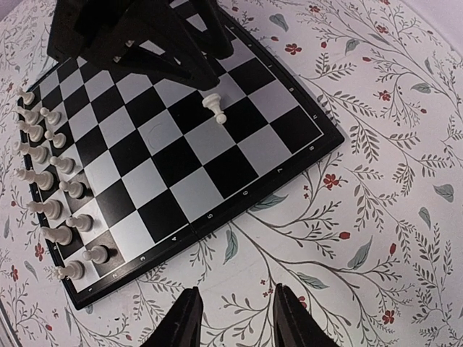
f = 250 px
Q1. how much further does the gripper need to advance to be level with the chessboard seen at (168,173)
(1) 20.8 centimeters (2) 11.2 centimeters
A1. 2

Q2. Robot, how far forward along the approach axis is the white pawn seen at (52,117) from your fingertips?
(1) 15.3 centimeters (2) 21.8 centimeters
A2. 1

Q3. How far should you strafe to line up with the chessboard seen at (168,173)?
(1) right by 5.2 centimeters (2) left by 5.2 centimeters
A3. 2

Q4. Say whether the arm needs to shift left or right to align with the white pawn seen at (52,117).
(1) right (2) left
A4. 2

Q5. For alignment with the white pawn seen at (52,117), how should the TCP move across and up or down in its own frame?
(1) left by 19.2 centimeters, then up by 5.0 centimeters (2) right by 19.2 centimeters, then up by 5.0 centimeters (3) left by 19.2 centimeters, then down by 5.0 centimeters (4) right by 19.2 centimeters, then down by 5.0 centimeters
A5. 1

